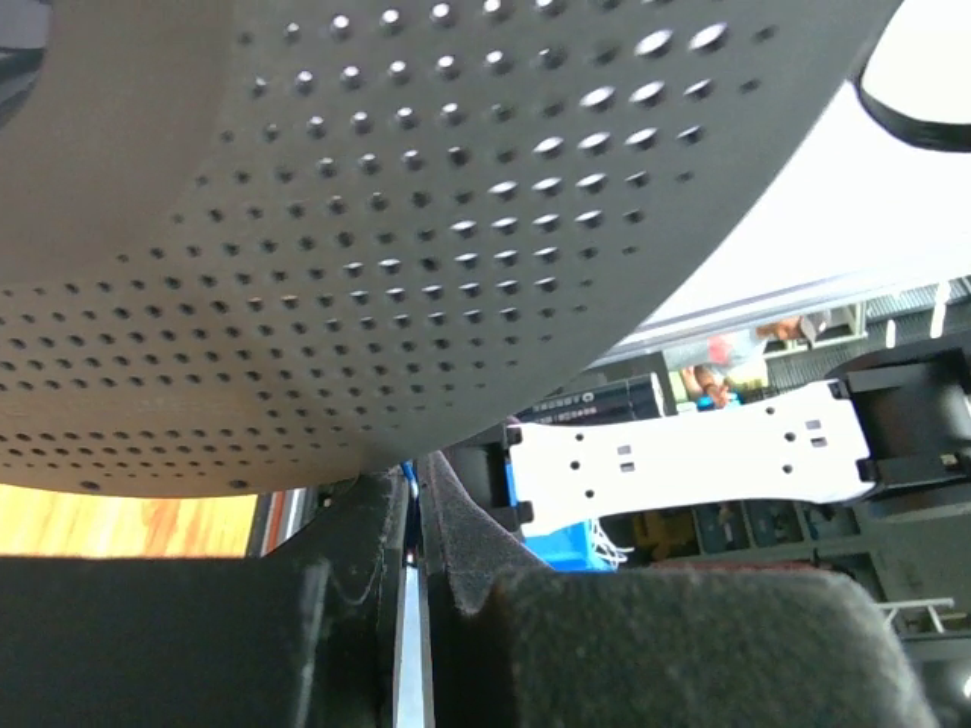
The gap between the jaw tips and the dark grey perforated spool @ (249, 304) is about 7.0 centimeters.
